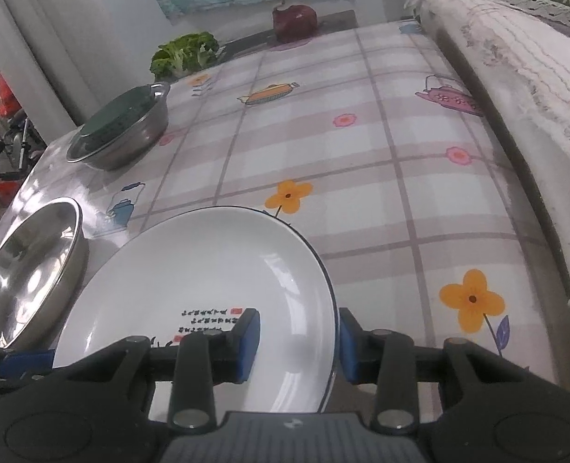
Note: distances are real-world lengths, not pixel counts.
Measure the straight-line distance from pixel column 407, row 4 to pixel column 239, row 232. Close to 60 cm.
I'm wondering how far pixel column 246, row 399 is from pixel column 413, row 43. roughly 44 cm
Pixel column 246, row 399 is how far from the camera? It's roughly 14 cm from the lens.
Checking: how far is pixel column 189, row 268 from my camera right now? Pixel column 189, row 268 sits about 20 cm away.
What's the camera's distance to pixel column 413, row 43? Around 38 cm.
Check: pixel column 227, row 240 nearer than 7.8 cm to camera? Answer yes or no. No
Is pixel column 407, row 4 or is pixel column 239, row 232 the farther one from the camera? Pixel column 407, row 4 is deeper.
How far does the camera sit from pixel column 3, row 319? About 29 cm.
